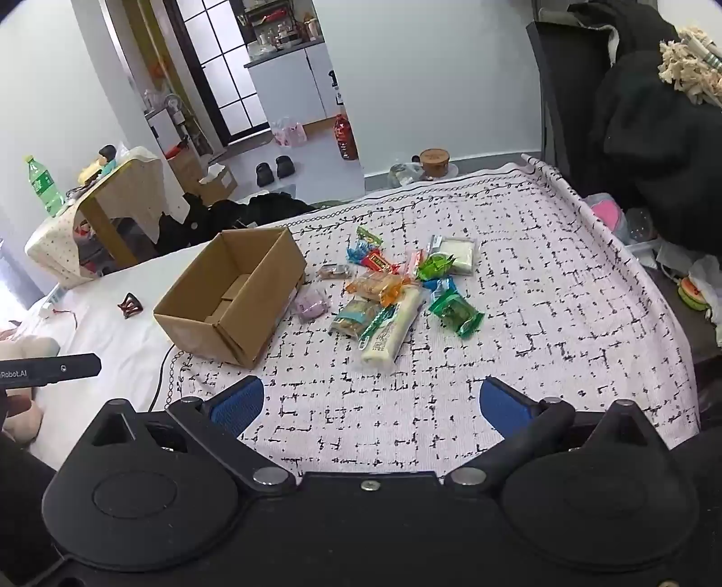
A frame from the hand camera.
How far are the surface at (573, 225) and the surface at (427, 136) from each other?
Roughly 1.193 m in a straight line.
Depth reading at the surface at (644, 297)?
It's 0.301 m away.
For the surface at (427, 136) and the surface at (442, 468), which is farther from the camera?
The surface at (427, 136) is more distant.
How far away does the surface at (573, 225) sit from the point where this was shot?
Approximately 0.459 m.
